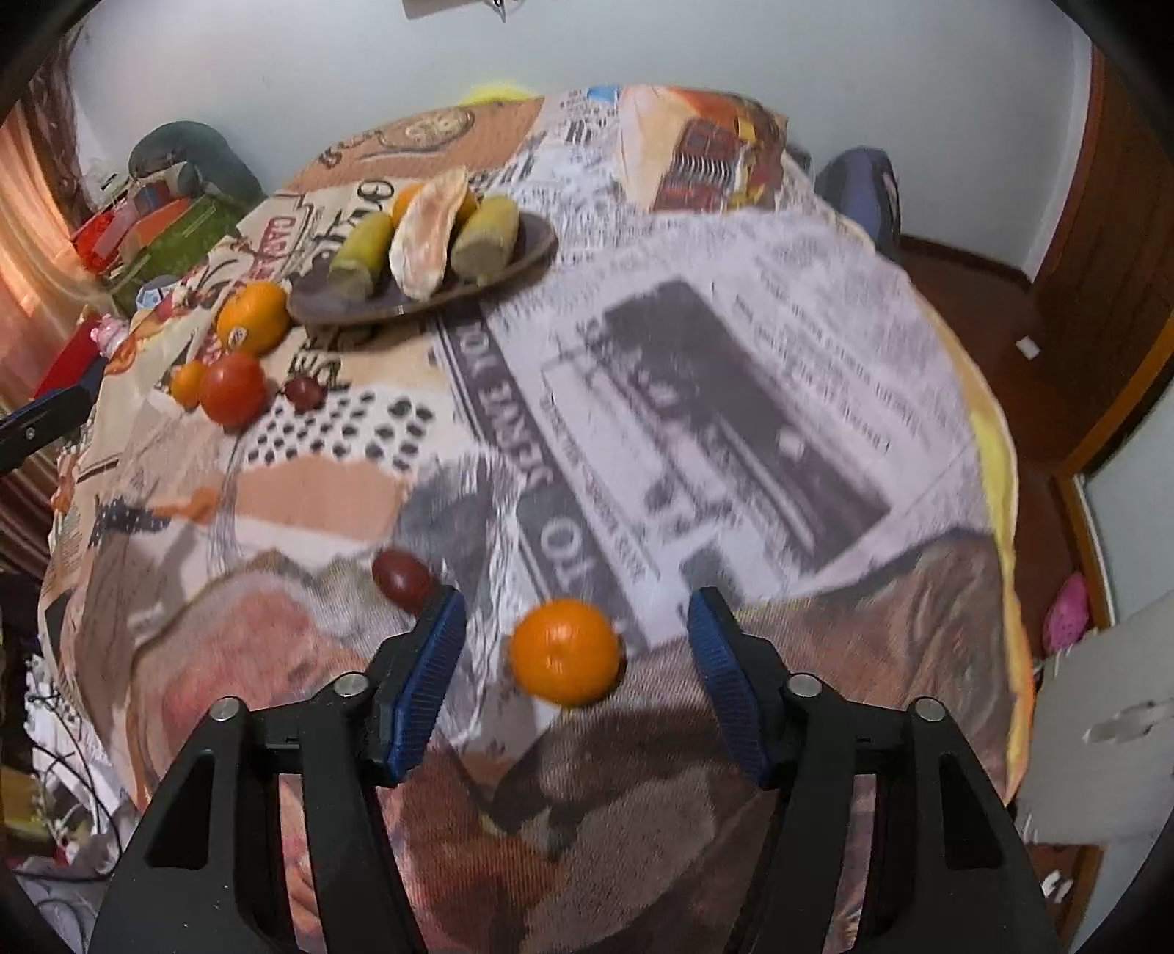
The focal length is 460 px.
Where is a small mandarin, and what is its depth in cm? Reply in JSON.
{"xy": [566, 652], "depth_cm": 12.8}
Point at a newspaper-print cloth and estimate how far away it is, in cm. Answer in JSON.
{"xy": [734, 368], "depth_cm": 20.5}
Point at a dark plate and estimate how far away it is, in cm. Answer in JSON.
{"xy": [540, 243], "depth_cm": 26.2}
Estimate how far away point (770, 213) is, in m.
0.281
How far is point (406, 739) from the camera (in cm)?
6.5
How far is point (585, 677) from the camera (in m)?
0.126
